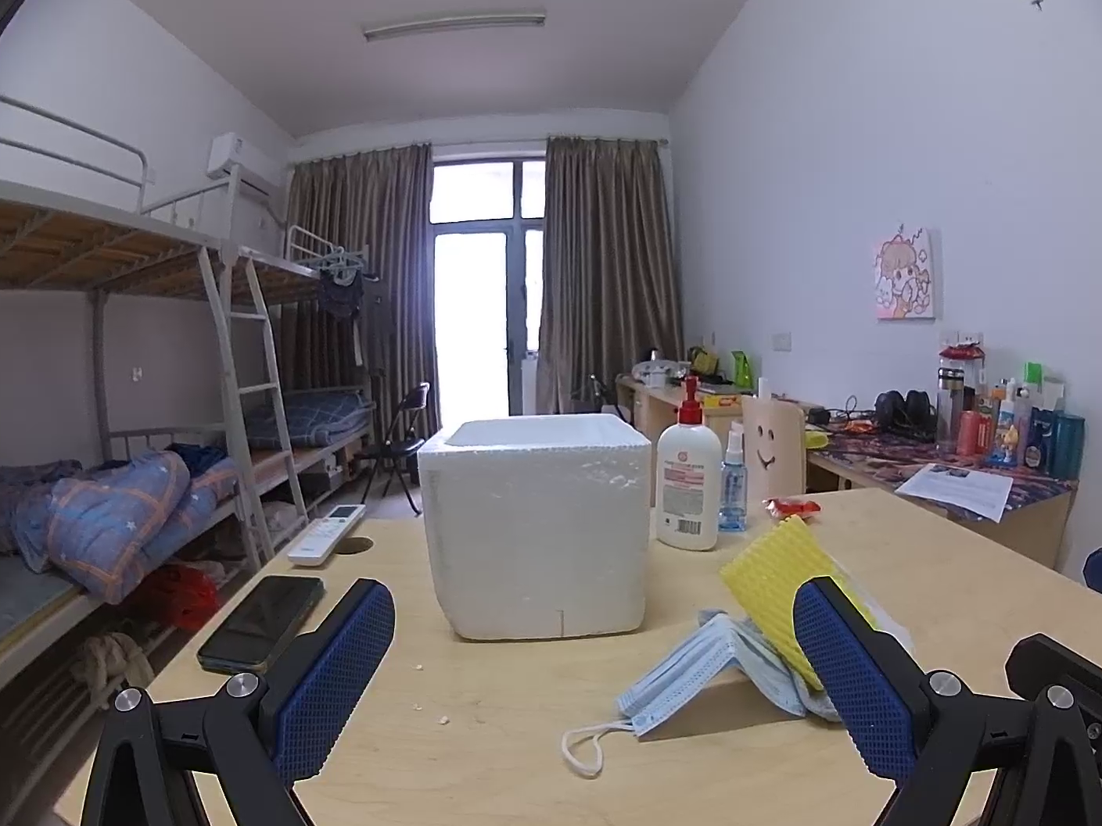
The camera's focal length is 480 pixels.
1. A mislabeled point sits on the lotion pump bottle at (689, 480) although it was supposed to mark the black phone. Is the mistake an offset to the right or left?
right
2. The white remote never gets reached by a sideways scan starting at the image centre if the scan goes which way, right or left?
right
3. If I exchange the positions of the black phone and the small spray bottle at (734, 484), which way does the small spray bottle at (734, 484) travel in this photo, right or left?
left
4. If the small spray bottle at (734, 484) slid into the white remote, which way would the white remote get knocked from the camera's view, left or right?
left
